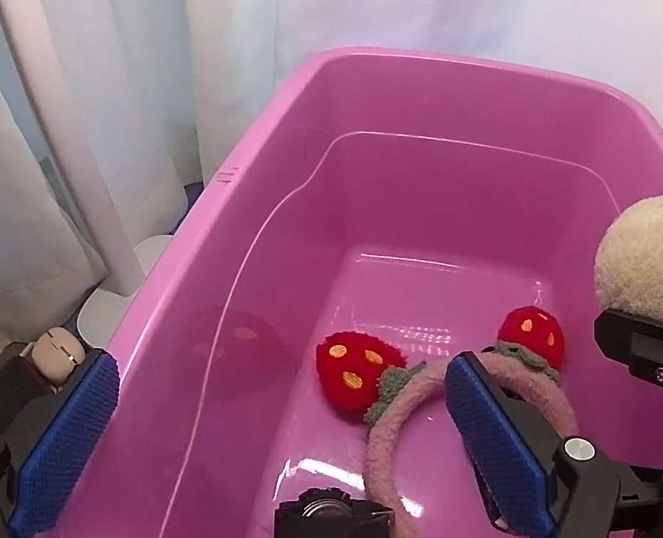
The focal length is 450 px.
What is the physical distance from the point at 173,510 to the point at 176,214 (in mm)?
334

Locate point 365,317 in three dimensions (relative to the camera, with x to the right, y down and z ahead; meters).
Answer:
(0.028, 0.039, 0.363)

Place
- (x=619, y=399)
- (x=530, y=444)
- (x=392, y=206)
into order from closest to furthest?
(x=530, y=444) < (x=619, y=399) < (x=392, y=206)

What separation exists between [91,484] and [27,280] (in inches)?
10.28

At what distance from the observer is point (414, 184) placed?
35.0 centimetres

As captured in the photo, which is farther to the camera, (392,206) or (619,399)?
(392,206)

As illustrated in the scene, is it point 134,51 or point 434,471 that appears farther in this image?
point 134,51

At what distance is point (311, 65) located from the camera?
0.27 metres

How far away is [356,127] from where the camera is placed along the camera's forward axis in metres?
0.32

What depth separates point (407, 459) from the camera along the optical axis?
0.909 ft

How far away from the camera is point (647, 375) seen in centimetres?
11.0

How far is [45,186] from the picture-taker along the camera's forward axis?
0.26 m

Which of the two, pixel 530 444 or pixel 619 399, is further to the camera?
pixel 619 399

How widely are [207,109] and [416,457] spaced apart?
0.31 metres

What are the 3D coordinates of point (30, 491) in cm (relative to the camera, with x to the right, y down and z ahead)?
(-5.2, 4.2, 5.9)

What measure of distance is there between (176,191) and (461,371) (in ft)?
1.27

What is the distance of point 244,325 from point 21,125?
194 mm

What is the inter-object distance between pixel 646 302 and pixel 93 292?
390 millimetres

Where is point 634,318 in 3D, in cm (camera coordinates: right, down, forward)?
(9.9, 1.8, 12.0)

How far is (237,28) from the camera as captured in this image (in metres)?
0.30

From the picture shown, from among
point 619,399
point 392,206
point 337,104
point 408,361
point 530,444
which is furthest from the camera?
point 392,206

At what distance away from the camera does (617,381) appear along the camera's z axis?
0.739 ft

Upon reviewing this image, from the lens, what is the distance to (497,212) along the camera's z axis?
34.7 centimetres
